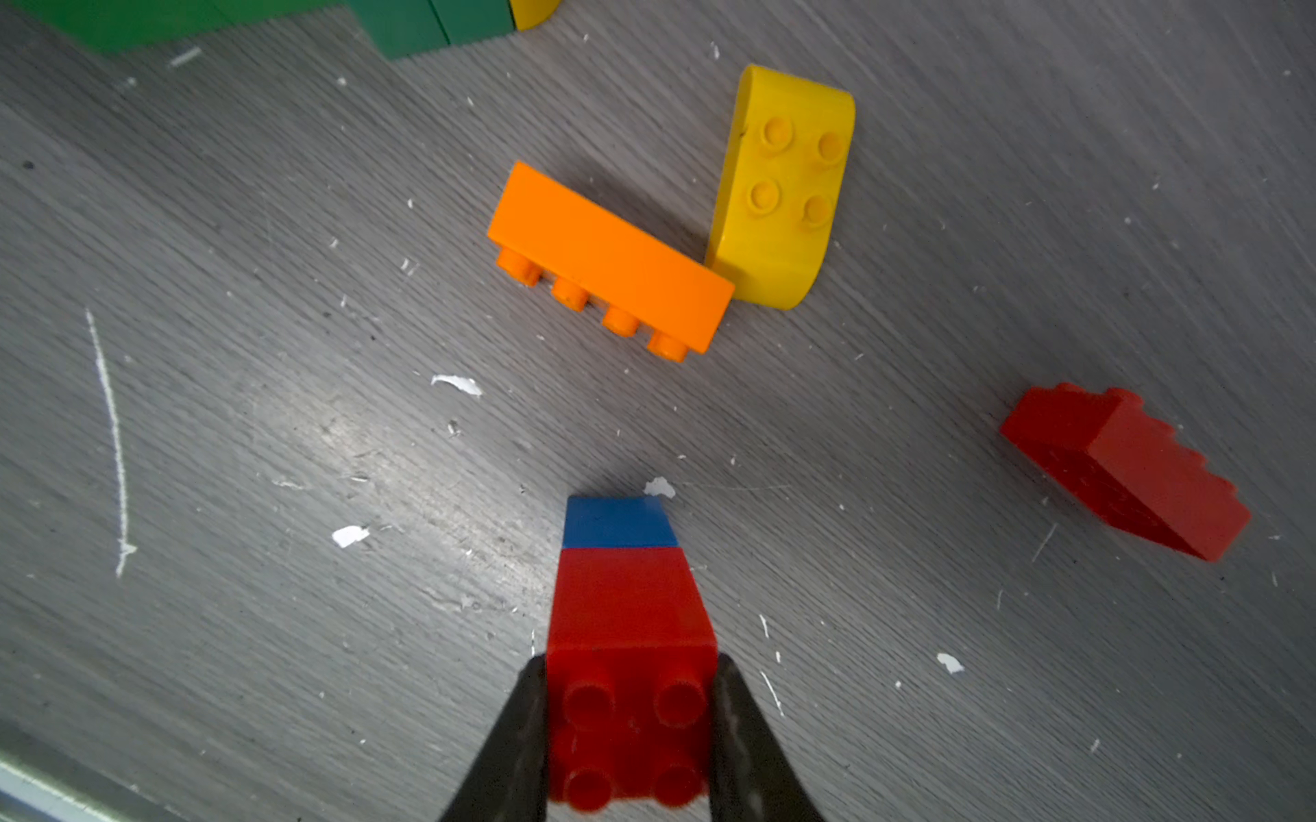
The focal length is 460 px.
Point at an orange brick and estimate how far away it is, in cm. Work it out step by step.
Pixel: (555, 232)
Edge pixels: (497, 208), (714, 332)
Span in the image = sqrt((714 - 497)^2 + (332 - 208)^2) = 250 px
Real span: about 6.1 cm
Depth = focal length * real span / span in the image = 460 * 6.1 / 250 = 11.2 cm
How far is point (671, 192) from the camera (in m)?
0.145
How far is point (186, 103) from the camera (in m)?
0.130
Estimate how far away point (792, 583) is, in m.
0.167
